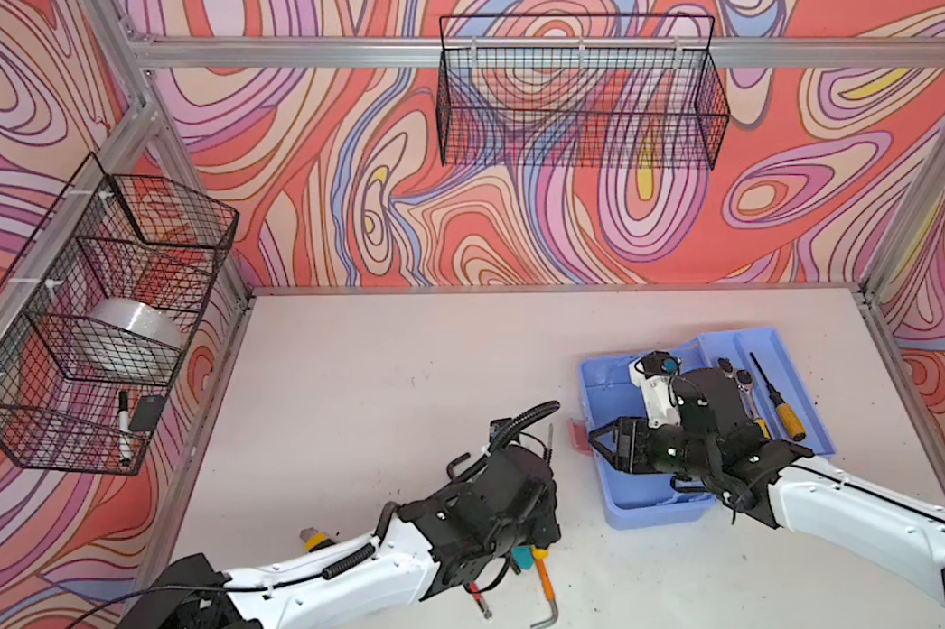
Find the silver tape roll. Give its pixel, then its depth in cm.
(135, 314), 75.5 cm
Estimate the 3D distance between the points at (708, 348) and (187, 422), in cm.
84.4
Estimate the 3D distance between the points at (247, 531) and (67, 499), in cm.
21.7
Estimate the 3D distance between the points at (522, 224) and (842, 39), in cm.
55.8
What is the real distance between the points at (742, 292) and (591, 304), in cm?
29.3
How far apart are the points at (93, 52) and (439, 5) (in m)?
0.45
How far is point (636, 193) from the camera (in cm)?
113.2
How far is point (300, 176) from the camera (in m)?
1.09
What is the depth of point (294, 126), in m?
1.02
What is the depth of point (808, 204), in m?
1.16
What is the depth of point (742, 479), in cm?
65.1
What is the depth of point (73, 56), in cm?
82.5
